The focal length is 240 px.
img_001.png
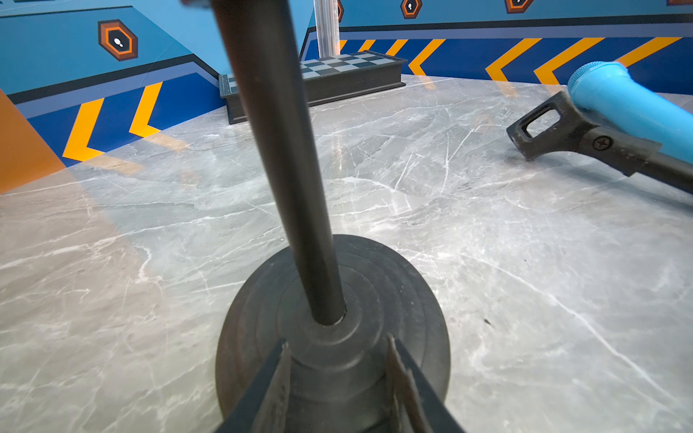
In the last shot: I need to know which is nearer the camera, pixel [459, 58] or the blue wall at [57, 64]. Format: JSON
{"value": "blue wall at [57, 64]"}

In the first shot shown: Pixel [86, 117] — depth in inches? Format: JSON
{"value_in": 13.2}

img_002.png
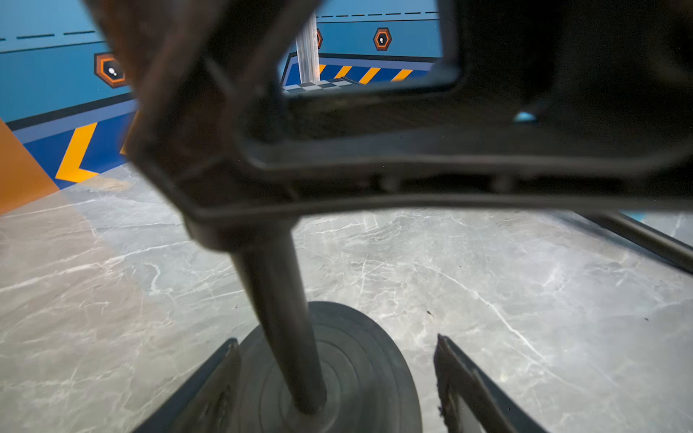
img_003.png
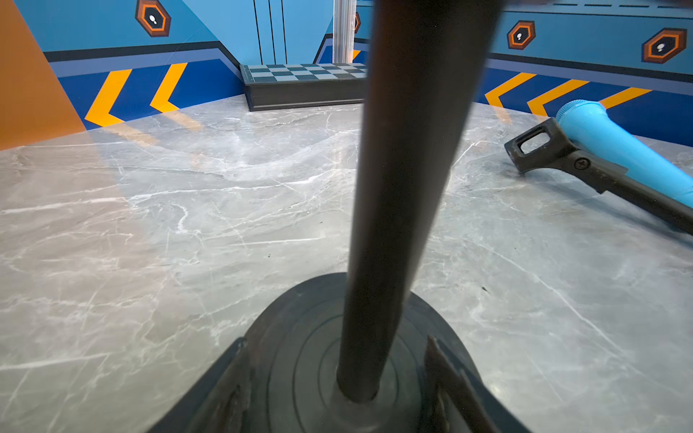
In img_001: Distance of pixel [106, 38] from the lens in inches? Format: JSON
{"value_in": 12.9}

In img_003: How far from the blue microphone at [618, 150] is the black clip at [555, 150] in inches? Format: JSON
{"value_in": 4.1}

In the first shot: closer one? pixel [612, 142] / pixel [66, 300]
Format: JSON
{"value": "pixel [66, 300]"}

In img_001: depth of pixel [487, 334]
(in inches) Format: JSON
{"value_in": 4.9}

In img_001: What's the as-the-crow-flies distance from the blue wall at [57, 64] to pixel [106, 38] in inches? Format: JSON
{"value_in": 2.6}

